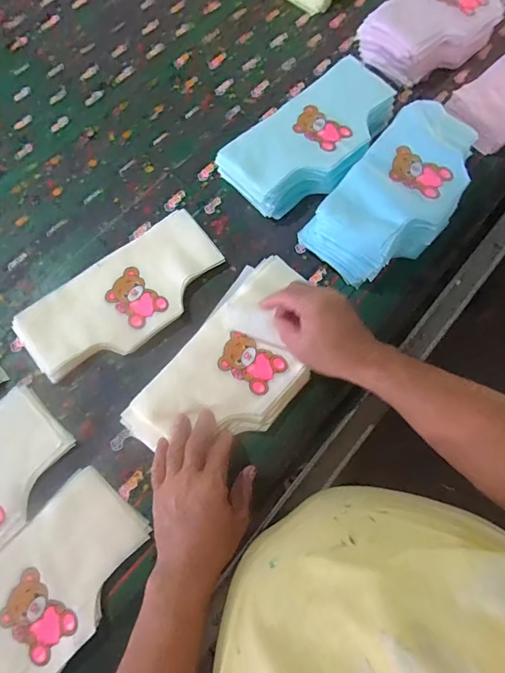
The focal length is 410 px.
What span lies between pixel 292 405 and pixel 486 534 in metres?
0.26

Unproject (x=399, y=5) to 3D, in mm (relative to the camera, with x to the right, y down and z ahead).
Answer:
(249, -561, 692)

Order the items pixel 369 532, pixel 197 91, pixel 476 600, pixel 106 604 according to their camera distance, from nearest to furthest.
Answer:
1. pixel 476 600
2. pixel 369 532
3. pixel 106 604
4. pixel 197 91

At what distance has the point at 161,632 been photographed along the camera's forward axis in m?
0.37

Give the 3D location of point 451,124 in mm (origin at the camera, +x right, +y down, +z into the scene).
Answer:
(299, -318, 614)

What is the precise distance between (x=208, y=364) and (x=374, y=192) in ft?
1.08

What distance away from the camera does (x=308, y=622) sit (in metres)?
0.30

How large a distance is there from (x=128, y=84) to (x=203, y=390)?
57.6cm

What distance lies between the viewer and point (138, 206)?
2.135ft

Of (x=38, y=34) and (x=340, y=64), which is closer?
(x=340, y=64)

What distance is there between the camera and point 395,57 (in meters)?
0.71

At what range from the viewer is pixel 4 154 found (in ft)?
2.21

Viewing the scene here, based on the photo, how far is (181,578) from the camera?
1.301 ft

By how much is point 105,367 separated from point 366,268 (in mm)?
384

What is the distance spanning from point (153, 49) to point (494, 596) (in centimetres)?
93.3

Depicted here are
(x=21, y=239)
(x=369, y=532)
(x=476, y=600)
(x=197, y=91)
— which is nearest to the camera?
(x=476, y=600)

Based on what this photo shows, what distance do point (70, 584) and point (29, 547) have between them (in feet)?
0.21

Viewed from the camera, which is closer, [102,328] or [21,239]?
[102,328]

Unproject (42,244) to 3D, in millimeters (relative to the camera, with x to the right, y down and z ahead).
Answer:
(-322, -141, 627)

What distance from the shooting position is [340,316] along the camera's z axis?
443 millimetres

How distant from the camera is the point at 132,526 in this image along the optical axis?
485 millimetres

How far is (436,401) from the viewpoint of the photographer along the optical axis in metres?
0.41

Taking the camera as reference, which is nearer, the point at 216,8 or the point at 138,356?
the point at 138,356
